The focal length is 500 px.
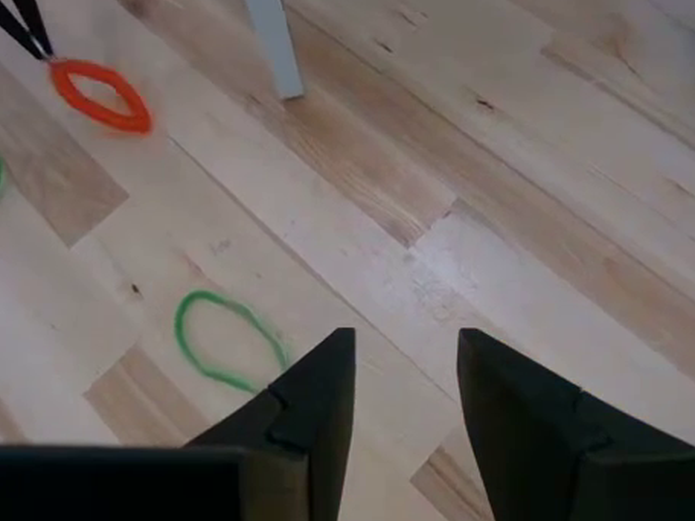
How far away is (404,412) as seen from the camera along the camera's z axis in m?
0.25

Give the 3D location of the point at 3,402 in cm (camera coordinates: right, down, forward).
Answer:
(-18.6, 7.7, 27.0)

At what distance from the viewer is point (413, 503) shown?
235 mm

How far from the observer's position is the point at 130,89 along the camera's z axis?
32.3cm

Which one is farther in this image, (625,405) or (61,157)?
(61,157)

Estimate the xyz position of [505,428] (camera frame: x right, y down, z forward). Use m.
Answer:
(0.025, 0.027, 0.077)

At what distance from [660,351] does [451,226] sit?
12.4 cm

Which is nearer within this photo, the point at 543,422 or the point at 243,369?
the point at 543,422

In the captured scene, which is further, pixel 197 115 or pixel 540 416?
pixel 197 115

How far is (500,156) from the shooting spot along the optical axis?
289 millimetres

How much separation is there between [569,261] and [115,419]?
25.7cm

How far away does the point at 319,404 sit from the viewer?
7.0cm

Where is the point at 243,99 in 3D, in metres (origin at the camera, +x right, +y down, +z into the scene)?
(-0.067, -0.103, 0.318)

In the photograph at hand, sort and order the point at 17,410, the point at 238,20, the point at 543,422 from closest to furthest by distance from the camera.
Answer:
the point at 543,422 → the point at 17,410 → the point at 238,20

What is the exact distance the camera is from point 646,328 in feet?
0.82

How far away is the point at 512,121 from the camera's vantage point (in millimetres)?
296

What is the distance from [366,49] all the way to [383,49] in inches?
0.43

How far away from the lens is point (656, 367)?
0.24m

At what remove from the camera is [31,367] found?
0.28 m

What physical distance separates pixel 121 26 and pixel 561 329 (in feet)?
1.14

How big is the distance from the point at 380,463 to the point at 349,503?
0.02 metres

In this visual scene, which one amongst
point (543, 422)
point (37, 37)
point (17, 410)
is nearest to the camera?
point (543, 422)

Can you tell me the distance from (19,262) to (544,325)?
0.30 m
